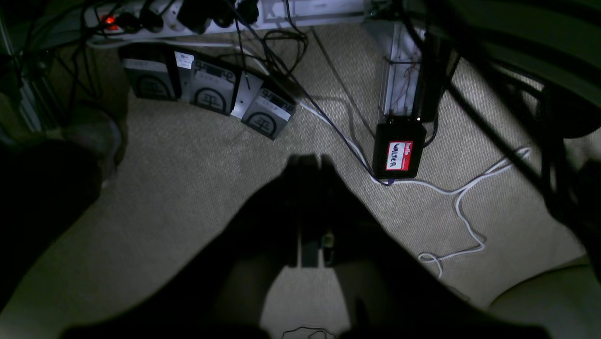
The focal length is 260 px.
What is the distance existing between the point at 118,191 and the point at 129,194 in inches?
1.32

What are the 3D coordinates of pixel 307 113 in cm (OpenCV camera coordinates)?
(1.7, -13.7, 64.4)

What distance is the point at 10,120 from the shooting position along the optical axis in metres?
0.65

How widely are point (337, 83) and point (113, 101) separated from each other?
0.55m

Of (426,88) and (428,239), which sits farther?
(428,239)

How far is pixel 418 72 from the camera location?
524mm

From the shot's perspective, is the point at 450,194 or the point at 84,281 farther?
the point at 84,281

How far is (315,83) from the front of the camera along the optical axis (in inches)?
23.88

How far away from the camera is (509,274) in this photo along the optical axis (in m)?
0.94

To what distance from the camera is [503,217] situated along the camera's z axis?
2.593ft

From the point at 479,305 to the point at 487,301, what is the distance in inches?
1.66

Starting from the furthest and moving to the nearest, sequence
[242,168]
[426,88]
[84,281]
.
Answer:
[84,281] > [242,168] > [426,88]

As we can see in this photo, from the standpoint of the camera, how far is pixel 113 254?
1036 millimetres

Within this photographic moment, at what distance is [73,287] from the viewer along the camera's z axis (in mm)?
1199

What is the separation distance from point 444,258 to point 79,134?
1.17 meters

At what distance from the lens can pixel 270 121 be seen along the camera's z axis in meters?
0.62

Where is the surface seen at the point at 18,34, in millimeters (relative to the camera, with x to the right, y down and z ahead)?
(-555, -265, 516)
